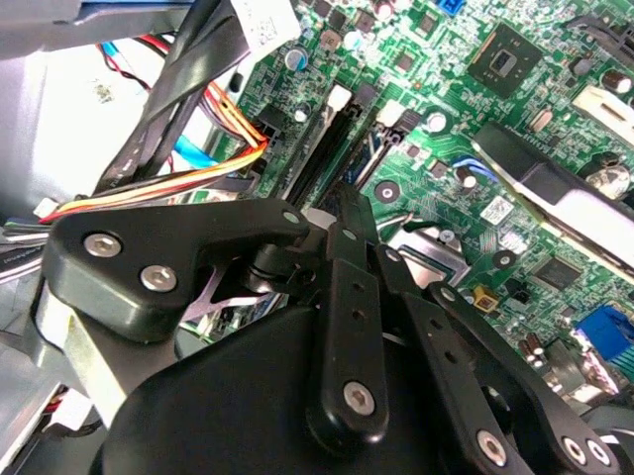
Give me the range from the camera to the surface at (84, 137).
Approximately 19.9 centimetres
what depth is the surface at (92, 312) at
Approximately 7.2 centimetres
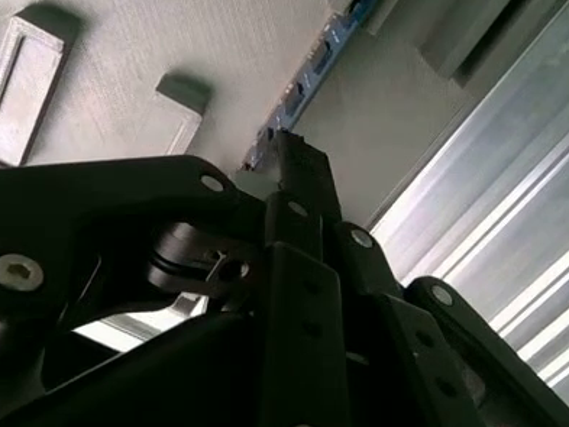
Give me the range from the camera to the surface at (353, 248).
Approximately 12.6 centimetres
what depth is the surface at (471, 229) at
Approximately 22.5 centimetres
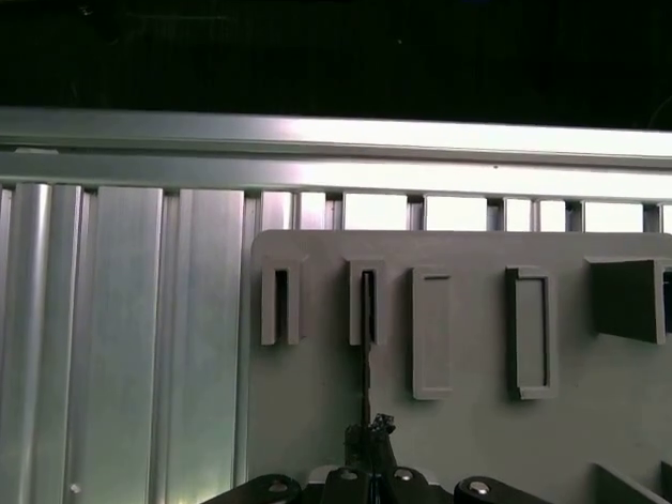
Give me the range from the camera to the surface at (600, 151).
Approximately 21.2 centimetres
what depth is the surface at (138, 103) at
Approximately 98.6 centimetres
